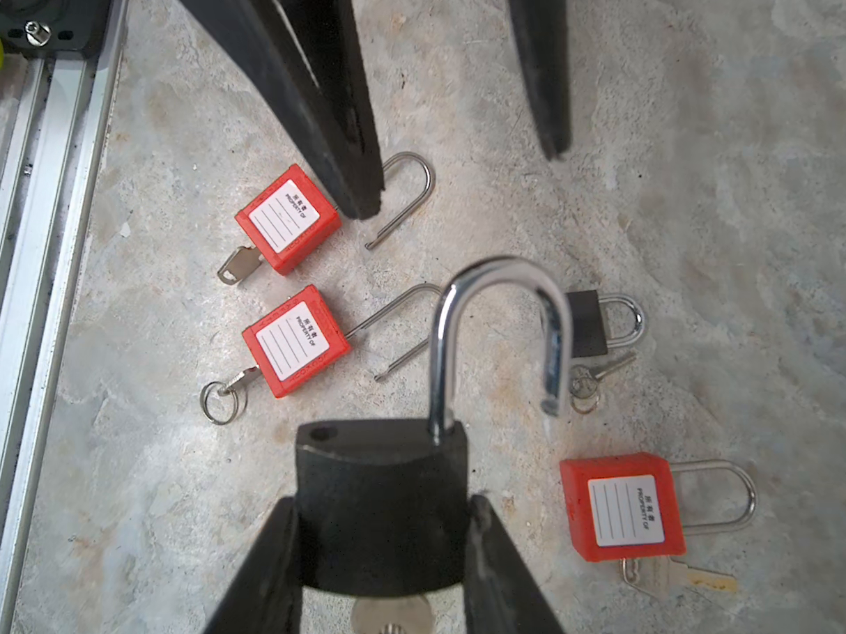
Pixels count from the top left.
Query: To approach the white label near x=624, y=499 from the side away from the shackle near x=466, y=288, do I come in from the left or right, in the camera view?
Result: Right.
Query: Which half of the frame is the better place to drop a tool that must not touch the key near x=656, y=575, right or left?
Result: Left.
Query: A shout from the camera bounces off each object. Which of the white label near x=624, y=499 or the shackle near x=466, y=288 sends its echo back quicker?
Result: The shackle.
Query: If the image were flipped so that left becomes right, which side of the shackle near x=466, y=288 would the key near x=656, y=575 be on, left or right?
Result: Left.
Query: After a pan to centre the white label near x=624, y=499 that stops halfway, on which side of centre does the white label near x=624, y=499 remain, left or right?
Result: Right.
